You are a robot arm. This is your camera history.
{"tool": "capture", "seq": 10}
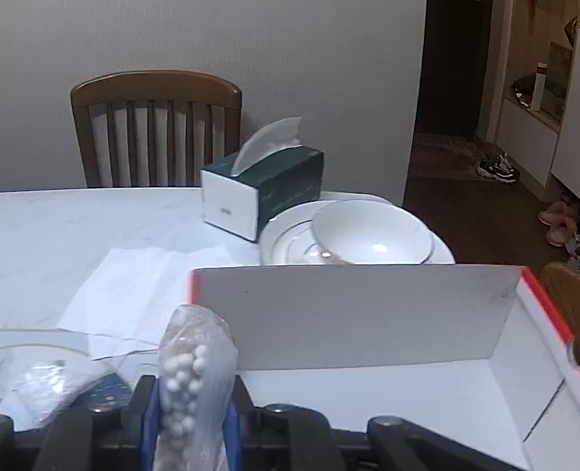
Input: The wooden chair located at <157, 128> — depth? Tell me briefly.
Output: About 1.269 m.
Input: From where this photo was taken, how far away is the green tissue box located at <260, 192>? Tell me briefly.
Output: Estimated at 0.554 m.
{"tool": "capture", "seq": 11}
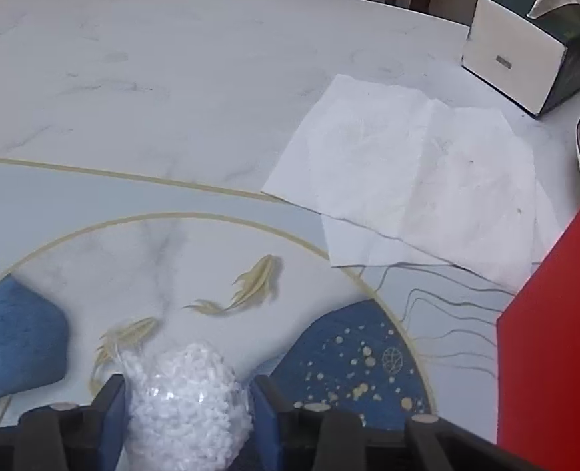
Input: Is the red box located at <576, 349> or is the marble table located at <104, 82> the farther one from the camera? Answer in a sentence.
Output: That's the marble table.
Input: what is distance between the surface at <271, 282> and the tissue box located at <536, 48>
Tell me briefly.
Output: Looks like 0.281 m.
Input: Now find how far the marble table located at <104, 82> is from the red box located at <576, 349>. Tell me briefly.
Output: roughly 0.347 m
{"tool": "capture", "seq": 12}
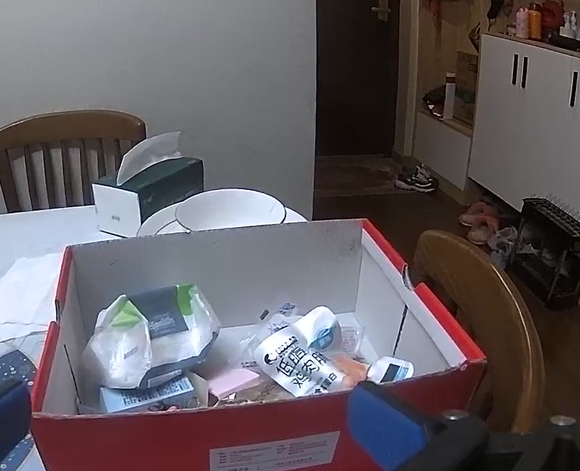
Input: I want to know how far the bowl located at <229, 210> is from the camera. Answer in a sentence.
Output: I'd estimate 0.555 m.
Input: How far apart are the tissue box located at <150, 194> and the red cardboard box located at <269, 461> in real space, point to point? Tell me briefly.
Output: About 0.430 m, straight-line.
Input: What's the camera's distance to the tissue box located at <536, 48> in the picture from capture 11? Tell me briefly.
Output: Approximately 0.335 m.
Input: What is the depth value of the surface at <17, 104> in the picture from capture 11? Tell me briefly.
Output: Somewhere near 0.327 m.
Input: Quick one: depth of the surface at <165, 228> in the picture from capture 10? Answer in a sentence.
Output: Its depth is about 0.602 m.
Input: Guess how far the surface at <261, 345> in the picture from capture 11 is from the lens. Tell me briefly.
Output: Somewhere near 0.226 m.
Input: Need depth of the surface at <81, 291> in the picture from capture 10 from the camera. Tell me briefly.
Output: About 0.485 m.
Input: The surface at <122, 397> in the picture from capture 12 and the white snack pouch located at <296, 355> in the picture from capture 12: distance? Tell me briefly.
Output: Approximately 0.135 m.
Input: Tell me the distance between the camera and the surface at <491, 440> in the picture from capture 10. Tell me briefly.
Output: 0.365 m.
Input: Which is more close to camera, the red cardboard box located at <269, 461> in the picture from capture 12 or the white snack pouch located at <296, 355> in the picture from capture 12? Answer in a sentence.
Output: The red cardboard box is closer.
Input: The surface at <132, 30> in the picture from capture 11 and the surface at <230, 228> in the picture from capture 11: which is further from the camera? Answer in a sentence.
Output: The farther one is the surface at <132, 30> in the picture from capture 11.
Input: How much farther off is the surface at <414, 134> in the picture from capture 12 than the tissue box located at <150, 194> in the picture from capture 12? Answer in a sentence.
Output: The surface at <414, 134> in the picture from capture 12 sits 2.531 m further back.
